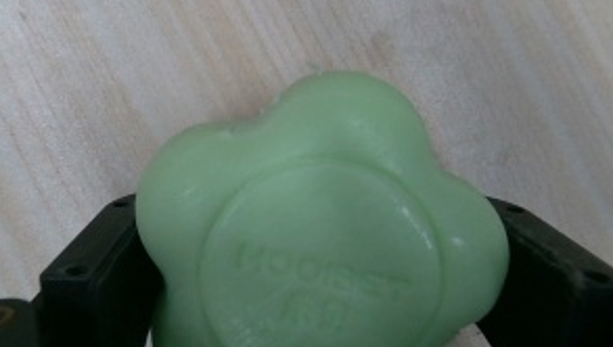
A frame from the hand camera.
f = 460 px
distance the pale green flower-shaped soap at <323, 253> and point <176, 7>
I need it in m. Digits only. 0.066
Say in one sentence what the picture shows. A pale green, flower-shaped object with a round center and raised or stamped lettering sits between black gripper fingers above a light wood-grain surface.
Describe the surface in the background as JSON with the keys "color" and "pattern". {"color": "light beige", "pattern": "wood grain"}
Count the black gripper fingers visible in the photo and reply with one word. Two
